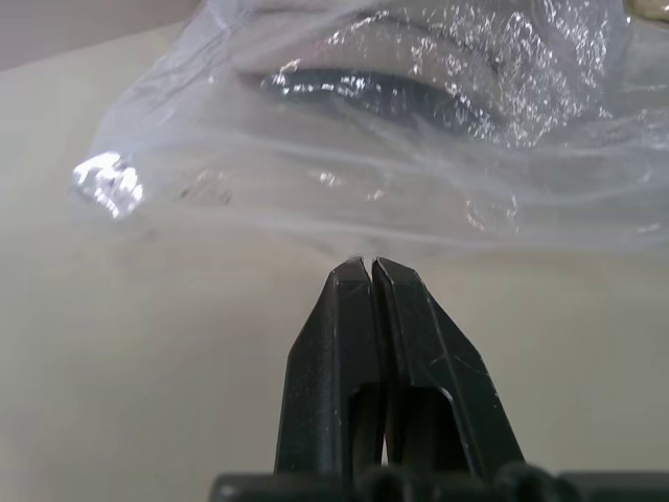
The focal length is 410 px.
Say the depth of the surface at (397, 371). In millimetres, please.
61 mm

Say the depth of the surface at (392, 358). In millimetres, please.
63 mm

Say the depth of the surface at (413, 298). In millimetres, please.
75 mm

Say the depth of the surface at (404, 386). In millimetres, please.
60 mm

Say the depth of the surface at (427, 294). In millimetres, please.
78 mm

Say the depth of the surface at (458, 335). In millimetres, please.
70 mm

